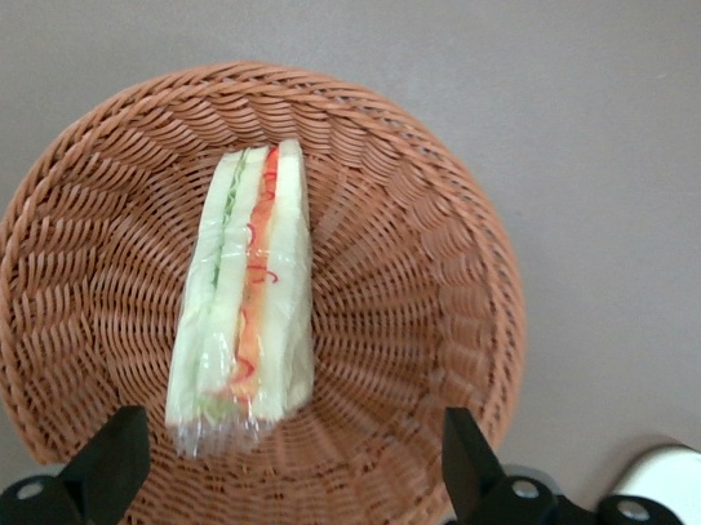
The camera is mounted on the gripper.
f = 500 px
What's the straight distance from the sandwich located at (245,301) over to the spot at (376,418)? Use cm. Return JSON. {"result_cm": 14.9}
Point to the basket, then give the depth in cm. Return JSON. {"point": [436, 287], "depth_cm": 30.4}
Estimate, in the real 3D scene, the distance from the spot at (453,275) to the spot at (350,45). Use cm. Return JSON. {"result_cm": 14.7}
